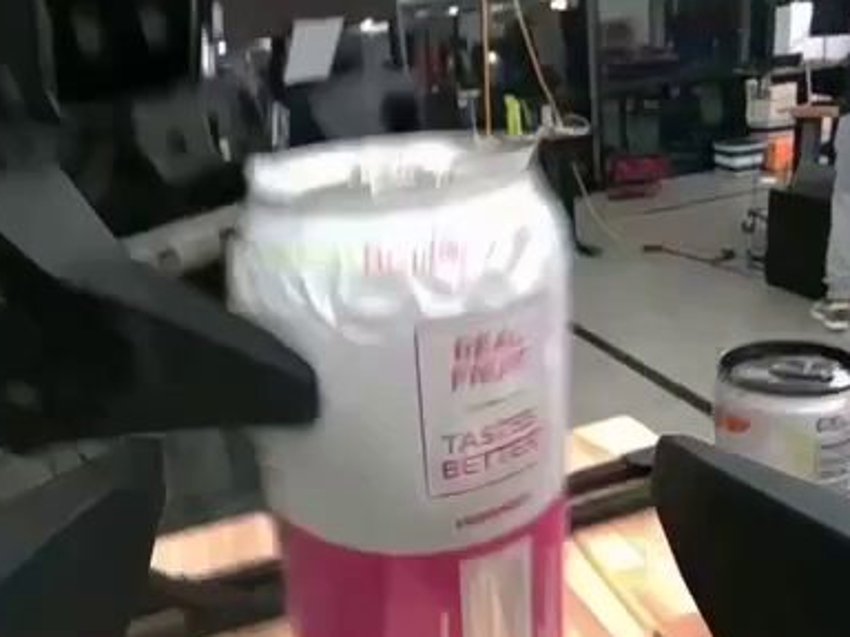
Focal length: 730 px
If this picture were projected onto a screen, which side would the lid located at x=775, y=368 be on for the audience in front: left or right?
right
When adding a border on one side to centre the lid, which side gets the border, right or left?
right
